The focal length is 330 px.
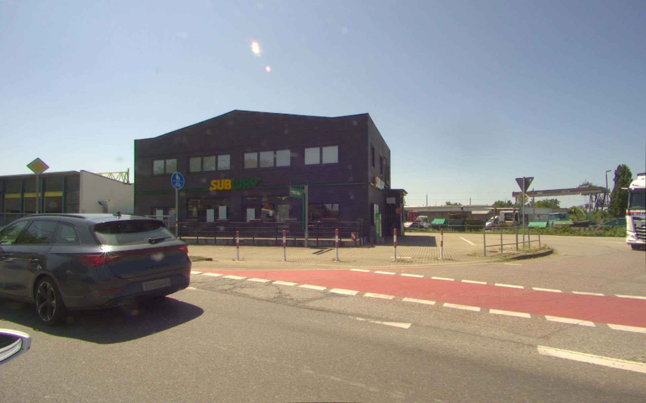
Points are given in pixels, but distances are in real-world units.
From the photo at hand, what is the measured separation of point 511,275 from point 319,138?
14047 mm

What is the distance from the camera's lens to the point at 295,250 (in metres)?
15.4

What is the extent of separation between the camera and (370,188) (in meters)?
19.9

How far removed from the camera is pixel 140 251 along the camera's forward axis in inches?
172

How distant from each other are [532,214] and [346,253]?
71.7 meters

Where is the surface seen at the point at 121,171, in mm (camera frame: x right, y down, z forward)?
(-23109, -4018, 37870)

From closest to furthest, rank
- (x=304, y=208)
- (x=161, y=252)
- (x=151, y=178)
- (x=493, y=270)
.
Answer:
(x=161, y=252), (x=493, y=270), (x=304, y=208), (x=151, y=178)

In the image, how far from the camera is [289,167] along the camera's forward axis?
21.0 metres

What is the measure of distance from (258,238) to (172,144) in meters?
10.9

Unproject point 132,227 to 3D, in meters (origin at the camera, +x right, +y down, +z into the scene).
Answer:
(-2.73, 0.28, 4.71)

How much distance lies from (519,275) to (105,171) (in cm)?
4326

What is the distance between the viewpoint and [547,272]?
9.31 meters

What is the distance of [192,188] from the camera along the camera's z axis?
2331 centimetres

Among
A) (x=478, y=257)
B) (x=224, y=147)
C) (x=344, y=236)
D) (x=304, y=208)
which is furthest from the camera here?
(x=224, y=147)

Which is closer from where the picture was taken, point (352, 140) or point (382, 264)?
point (382, 264)

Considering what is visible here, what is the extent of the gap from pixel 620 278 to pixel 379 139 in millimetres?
16680

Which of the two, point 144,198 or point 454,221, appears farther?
point 454,221

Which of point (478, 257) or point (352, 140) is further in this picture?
point (352, 140)

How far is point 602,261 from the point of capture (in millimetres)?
12706

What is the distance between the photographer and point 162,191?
2418 centimetres

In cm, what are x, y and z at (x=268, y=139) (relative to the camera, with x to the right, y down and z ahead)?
(-354, -429, 2148)

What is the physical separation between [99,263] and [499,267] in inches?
394

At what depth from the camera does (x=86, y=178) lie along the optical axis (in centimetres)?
3312
